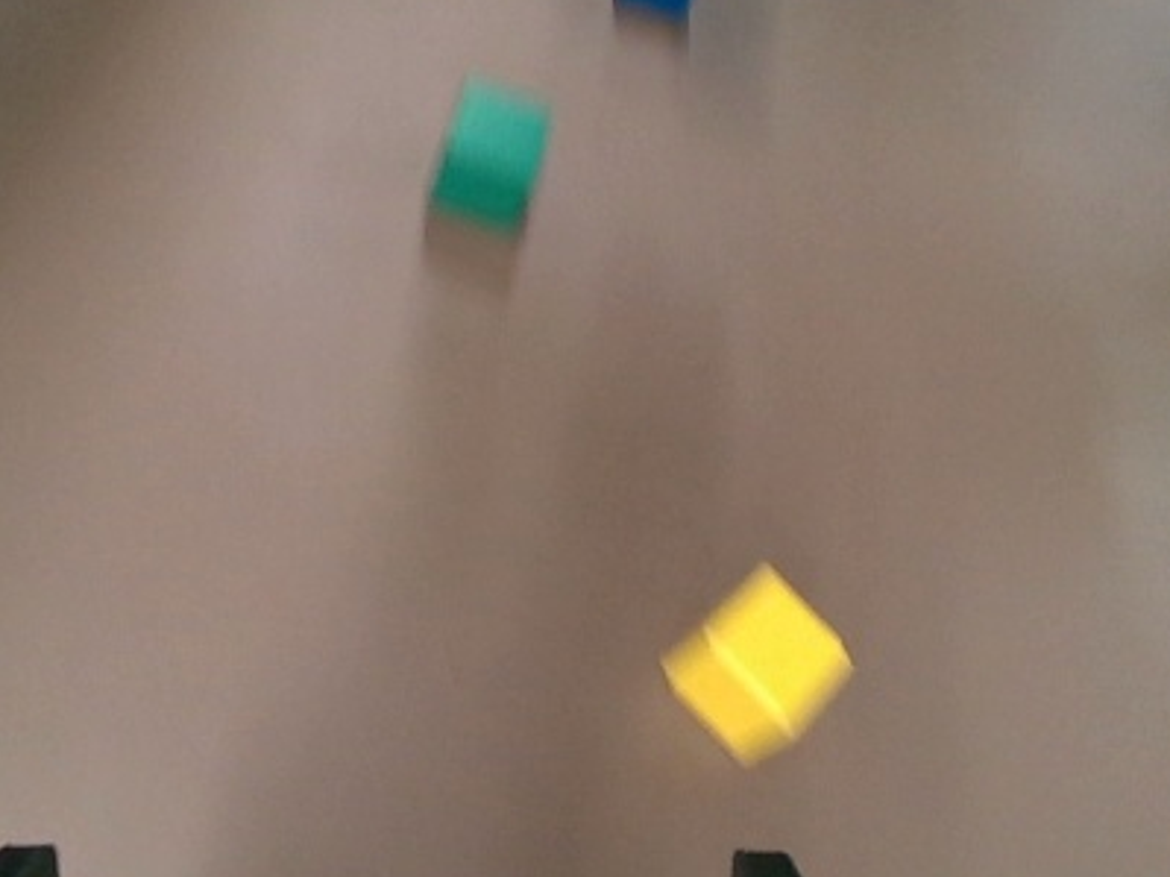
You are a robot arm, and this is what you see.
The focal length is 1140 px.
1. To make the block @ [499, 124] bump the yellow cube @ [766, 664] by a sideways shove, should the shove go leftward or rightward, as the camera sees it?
Rightward.
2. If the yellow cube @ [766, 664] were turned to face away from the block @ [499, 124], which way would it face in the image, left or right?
Right.
